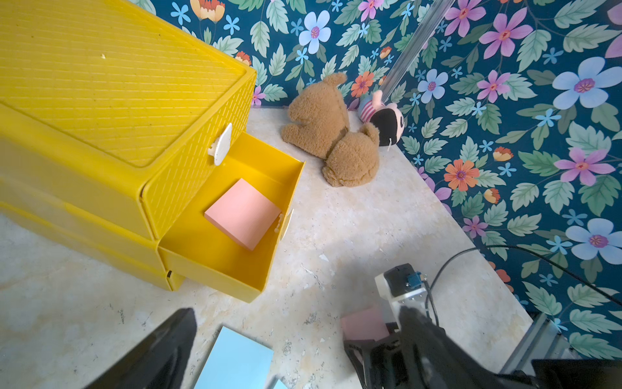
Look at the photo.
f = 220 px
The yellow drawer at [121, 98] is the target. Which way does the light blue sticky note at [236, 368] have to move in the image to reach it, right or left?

left

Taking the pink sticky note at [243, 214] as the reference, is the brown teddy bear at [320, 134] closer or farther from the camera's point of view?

farther

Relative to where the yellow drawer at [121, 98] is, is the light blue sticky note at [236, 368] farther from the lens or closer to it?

farther

